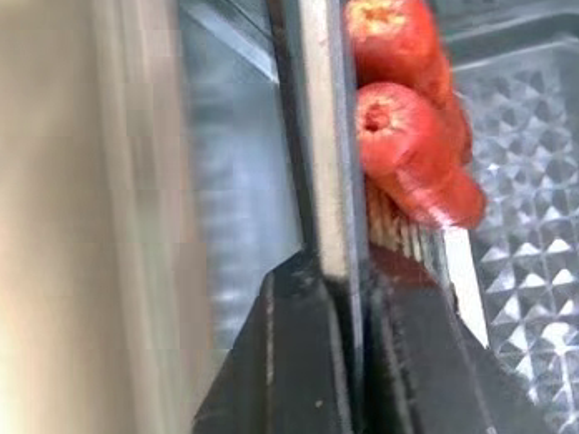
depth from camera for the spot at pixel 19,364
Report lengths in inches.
5.8 in
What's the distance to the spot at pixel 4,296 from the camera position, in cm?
14.8 cm
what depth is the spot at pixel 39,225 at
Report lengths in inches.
6.3 in
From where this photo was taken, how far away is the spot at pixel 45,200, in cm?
16.3 cm
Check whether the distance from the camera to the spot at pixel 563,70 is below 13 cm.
no
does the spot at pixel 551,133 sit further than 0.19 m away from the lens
yes
